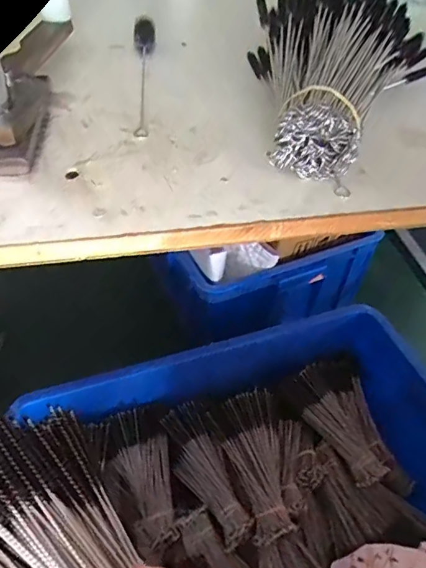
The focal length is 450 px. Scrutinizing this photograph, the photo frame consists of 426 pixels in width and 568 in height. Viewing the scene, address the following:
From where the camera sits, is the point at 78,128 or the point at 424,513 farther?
the point at 424,513

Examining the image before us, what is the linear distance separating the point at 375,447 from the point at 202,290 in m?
0.39

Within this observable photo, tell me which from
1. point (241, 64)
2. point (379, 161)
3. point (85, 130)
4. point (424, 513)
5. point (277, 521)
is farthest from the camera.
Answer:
point (424, 513)

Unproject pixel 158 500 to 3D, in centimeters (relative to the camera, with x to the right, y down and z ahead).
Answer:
(-7.7, 30.8, 63.8)

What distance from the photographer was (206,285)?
81.9 centimetres

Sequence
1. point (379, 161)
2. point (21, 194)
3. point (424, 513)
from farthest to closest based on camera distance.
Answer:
point (424, 513) > point (379, 161) > point (21, 194)

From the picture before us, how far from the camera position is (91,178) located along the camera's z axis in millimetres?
272

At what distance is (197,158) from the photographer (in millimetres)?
292

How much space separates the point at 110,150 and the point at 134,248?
0.284ft

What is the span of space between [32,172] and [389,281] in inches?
34.86

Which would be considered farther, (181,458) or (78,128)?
(181,458)

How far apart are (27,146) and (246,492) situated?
0.55 metres

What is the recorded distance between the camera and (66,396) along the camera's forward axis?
650mm

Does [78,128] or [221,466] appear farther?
[221,466]

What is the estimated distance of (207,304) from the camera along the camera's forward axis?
0.83m

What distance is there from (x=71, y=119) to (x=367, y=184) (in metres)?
0.25

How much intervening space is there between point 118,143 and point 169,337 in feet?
1.86

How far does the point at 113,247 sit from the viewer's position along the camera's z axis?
244 mm

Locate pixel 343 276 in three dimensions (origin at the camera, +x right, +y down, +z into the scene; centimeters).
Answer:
(25.6, -1.5, 88.2)

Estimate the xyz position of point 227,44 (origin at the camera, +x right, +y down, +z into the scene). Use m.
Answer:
(0.014, -0.230, 0.431)

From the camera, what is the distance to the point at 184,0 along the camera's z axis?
572 millimetres

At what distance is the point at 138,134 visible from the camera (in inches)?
12.18

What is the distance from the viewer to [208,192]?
0.27 metres
